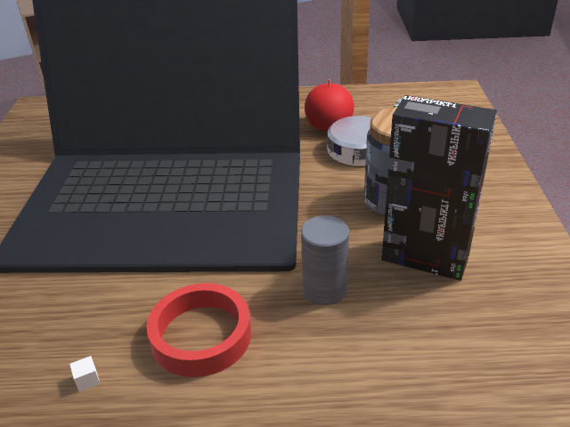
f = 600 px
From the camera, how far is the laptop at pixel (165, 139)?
The depth is 32.3in.

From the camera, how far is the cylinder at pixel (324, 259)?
The depth is 22.4in.

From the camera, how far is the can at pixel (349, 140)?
The depth is 31.1in.

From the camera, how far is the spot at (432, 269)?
The depth is 25.0in.

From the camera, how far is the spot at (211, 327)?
The depth is 23.3in.

